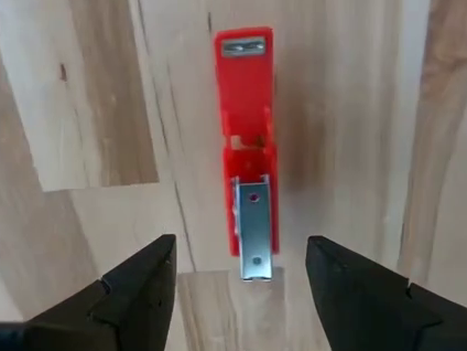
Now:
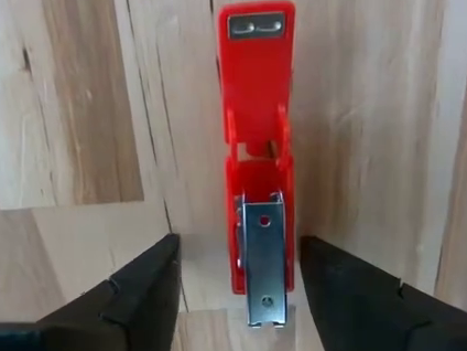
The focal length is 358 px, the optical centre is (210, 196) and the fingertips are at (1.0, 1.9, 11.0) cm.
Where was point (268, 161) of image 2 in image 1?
[257, 149]
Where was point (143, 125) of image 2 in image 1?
[157, 121]
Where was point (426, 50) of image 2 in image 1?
[386, 57]
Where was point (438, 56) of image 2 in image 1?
[396, 63]
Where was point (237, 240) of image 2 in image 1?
[233, 213]
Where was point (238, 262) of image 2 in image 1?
[234, 231]
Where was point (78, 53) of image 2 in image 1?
[104, 66]
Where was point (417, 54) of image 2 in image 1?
[379, 61]
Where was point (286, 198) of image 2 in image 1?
[271, 180]
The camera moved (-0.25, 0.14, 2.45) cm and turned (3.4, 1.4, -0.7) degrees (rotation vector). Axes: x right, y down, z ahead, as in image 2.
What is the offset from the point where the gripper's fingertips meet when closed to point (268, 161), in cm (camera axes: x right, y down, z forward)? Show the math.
Match in image 1: (257, 149)
Lens distortion: small
With the camera's turn undone = (257, 149) rotated by (-3.4, -1.4, 0.7) degrees = (248, 171)
Parallax in x = 248 - 268 = -20 px
Pixels from centre = 248 - 210 = 38 px
Depth = (focal length * move right - pixels from centre * move ahead) / parallax = (358 * (-0.25) - 38 * 2.45) / (-20) = (-89.5 - 93.1) / (-20) = -182.6 / (-20) = 9.1 cm
Right of the camera = (x - centre x) * depth / focal length = (268 - 210) * 9.1 / 358 = 1.5 cm
Down from the camera = (y - centre y) * depth / focal length = (161 - 196) * 9.1 / 358 = -0.9 cm
Offset = (right, down, depth) - fingertips = (1.5, -0.9, 9.1) - (1.0, 1.9, 11.0) = (0.5, -2.8, -1.9) cm
Would closing now pinch that exact spot? no
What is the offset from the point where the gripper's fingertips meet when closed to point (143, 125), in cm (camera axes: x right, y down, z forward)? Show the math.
Match in image 1: (157, 121)
Lens distortion: small
With the camera's turn undone = (157, 121) rotated by (-3.4, -1.4, 0.7) degrees = (149, 142)
Parallax in y = 142 - 125 = 17 px
Pixels from centre = 142 - 196 = -54 px
Depth = (focal length * move down - pixels from centre * move ahead) / parallax = (358 * 0.14 - (-54) * 2.45) / 17 = (50.12 - (-132.3)) / 17 = 182.42 / 17 = 10.7 cm
Right of the camera = (x - centre x) * depth / focal length = (143 - 210) * 10.7 / 358 = -2.0 cm
Down from the camera = (y - centre y) * depth / focal length = (125 - 196) * 10.7 / 358 = -2.1 cm
Offset = (right, down, depth) - fingertips = (-2.0, -2.1, 10.7) - (1.0, 1.9, 11.0) = (-3.0, -4.0, -0.3) cm
Would closing now pinch that exact spot? no
